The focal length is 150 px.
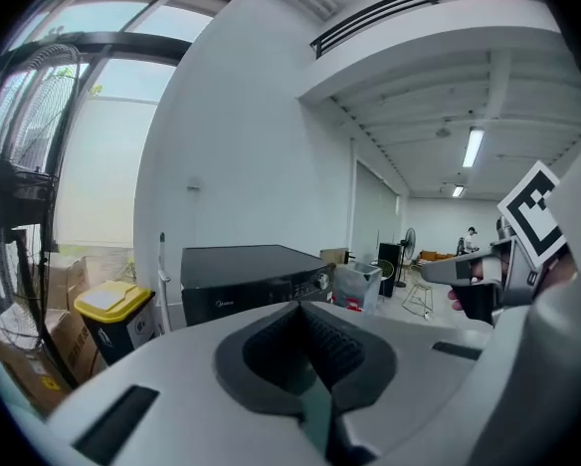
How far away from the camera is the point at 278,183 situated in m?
1.279

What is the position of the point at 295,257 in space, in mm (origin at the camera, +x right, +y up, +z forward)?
(26, -119, 720)

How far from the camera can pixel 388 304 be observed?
2221mm

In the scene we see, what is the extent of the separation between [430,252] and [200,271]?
20.818 ft

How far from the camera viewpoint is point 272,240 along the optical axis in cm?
130.9

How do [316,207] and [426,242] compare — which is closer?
[316,207]

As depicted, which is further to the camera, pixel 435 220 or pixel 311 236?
pixel 435 220

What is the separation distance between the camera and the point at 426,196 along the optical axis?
13.247ft

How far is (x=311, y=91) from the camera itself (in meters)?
1.134

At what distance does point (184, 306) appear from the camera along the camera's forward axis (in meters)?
0.305

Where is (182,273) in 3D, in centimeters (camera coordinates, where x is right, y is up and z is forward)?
(-32.3, -12.1, 39.0)

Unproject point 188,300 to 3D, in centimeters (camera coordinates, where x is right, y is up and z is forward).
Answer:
(-24.9, -16.3, 31.0)

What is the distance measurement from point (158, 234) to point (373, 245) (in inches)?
142.97

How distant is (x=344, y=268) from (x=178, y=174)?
182.7 centimetres

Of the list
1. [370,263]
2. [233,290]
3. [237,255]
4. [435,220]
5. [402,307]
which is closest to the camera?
[233,290]

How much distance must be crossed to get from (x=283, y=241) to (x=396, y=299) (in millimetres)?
2616

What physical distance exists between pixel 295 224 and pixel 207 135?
1.055 metres

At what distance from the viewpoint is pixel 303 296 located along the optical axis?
1.723 feet

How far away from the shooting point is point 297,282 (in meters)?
0.502

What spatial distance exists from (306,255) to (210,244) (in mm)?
684

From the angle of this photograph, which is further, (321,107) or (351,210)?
(351,210)

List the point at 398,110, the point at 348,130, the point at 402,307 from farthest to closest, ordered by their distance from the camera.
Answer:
the point at 402,307
the point at 348,130
the point at 398,110

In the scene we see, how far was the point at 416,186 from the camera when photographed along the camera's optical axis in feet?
12.536
